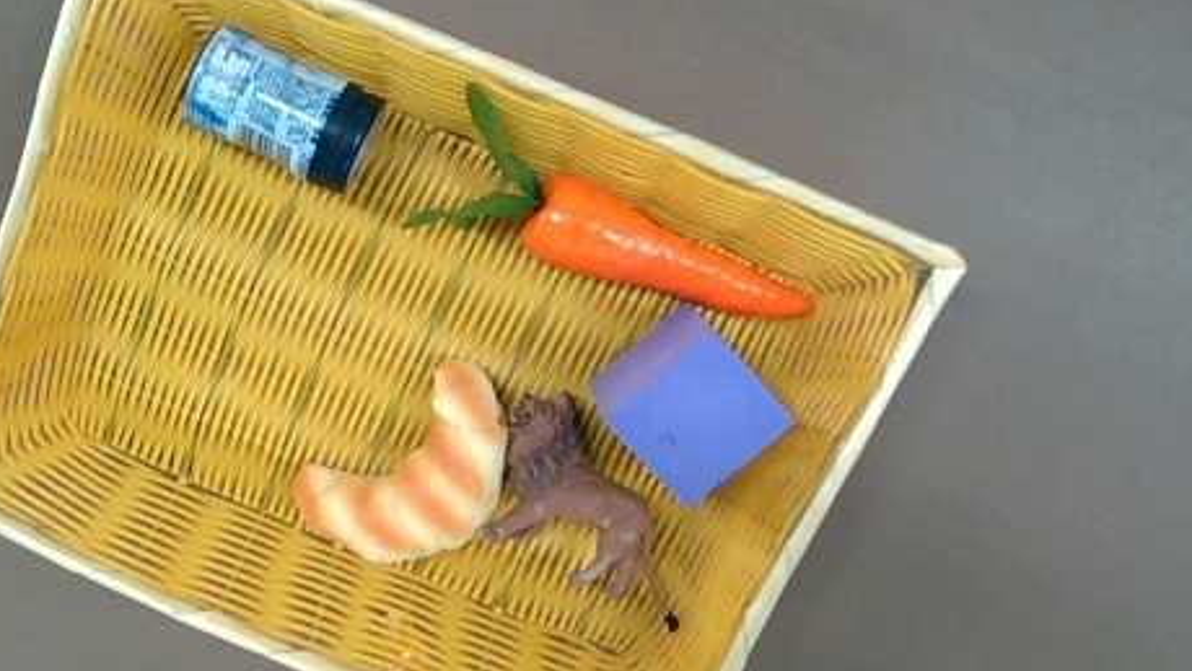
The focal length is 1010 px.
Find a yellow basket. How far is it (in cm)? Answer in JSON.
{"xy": [198, 325], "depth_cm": 50.3}
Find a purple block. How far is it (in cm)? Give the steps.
Pixel: (682, 395)
Opposite edges: (635, 346), (739, 465)
Apparent size = sqrt((739 - 635)^2 + (465 - 346)^2) = 158 px
True size: about 7.3 cm
Distance from the camera = focal length * true size / apparent size = 1010 * 7.3 / 158 = 46.7 cm
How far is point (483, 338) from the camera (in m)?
0.496
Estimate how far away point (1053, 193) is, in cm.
47.2
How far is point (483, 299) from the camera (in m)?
0.492
